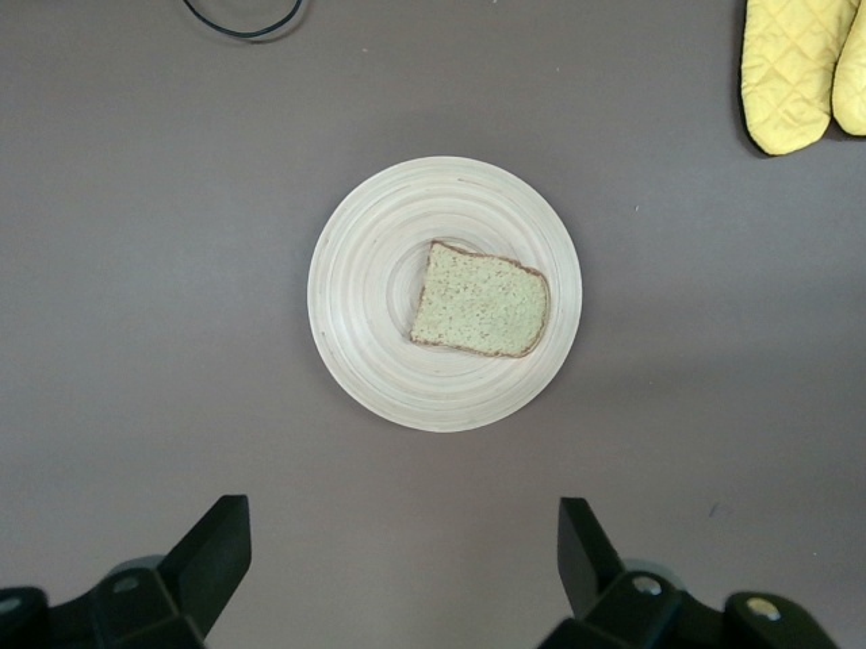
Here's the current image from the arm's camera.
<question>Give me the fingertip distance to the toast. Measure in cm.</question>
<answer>The fingertips are 43.6 centimetres from the toast.</answer>
